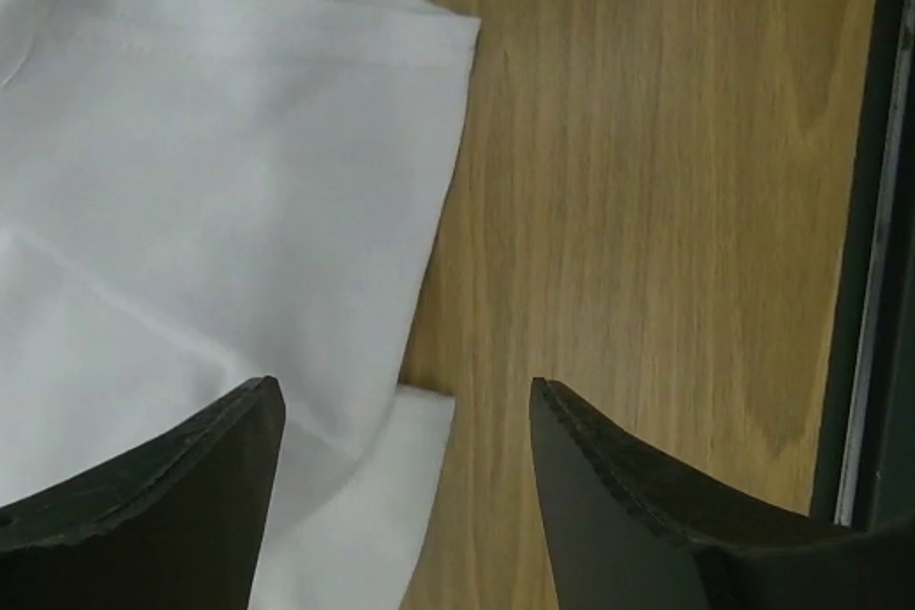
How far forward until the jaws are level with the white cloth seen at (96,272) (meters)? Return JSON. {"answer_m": 0.063}
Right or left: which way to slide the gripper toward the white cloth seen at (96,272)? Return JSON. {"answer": "left"}
